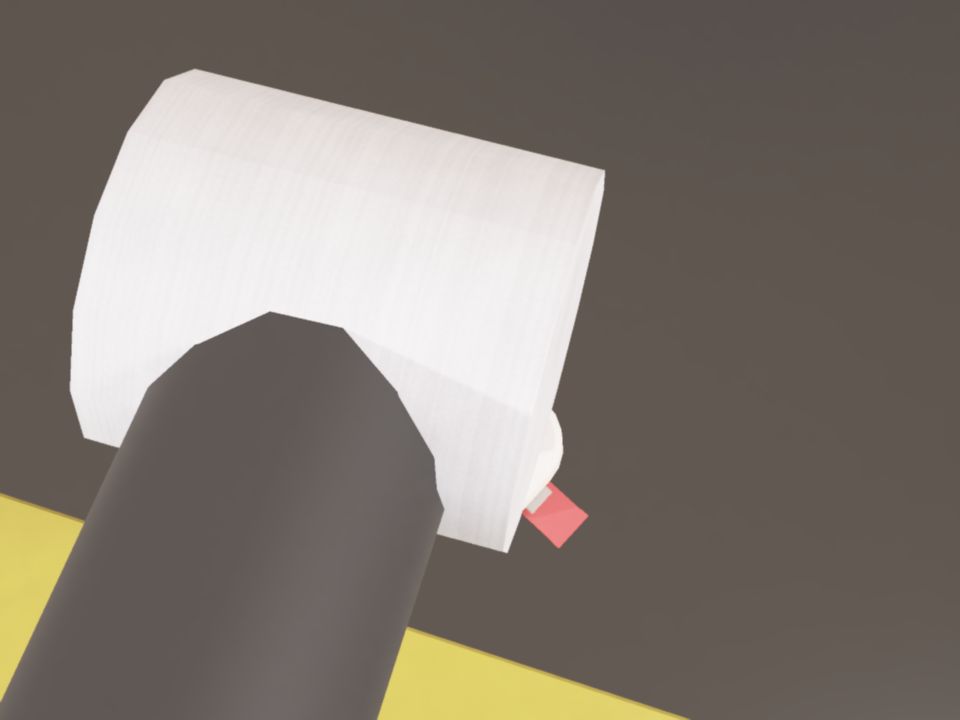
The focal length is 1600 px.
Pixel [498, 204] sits 0.373 m from the camera.
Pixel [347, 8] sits 2.074 m from the camera.
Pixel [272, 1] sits 2.077 m from the camera.
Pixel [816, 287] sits 1.936 m from the camera.
